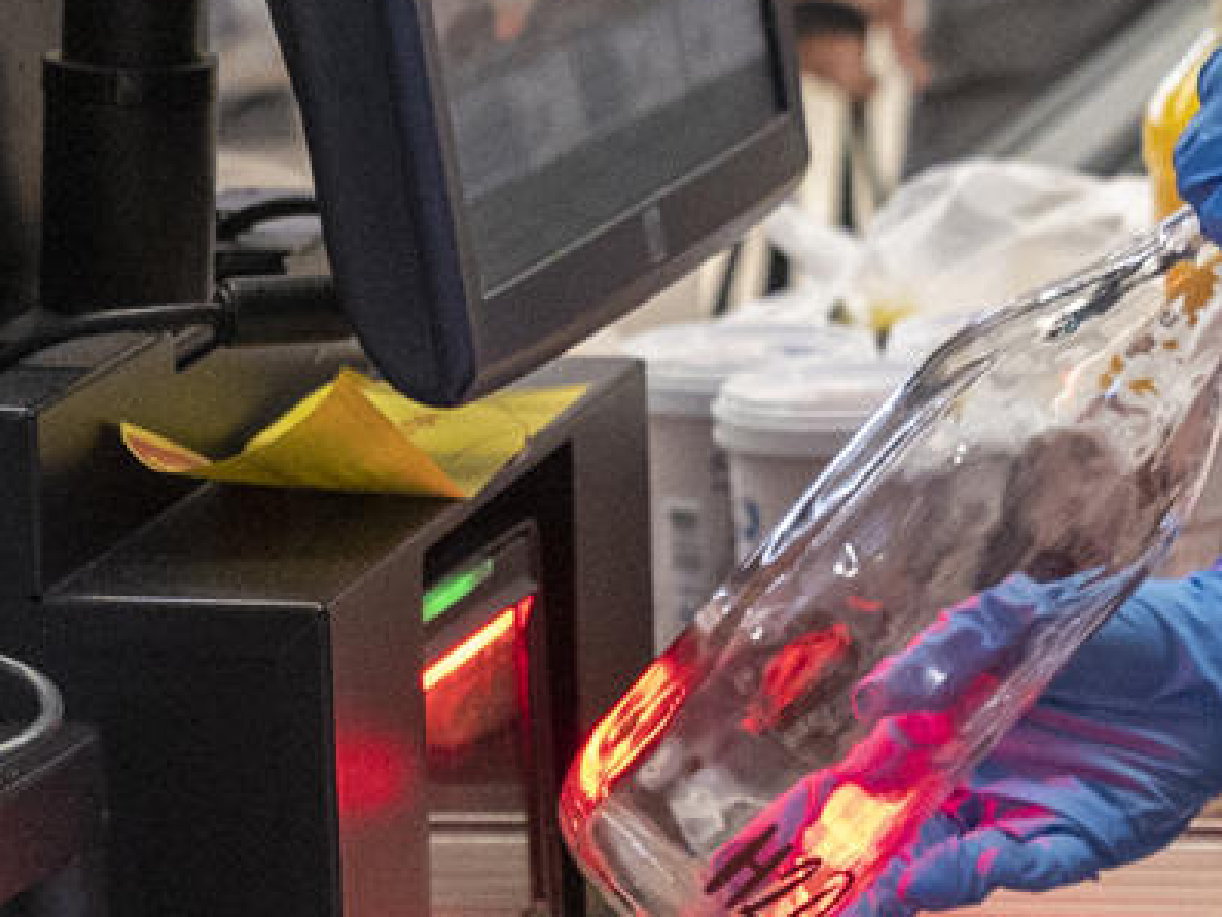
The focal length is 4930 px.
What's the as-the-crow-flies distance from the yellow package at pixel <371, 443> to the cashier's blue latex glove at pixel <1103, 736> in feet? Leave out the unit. 0.9
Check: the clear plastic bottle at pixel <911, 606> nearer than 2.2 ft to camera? nope
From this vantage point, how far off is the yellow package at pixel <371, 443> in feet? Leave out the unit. 4.9
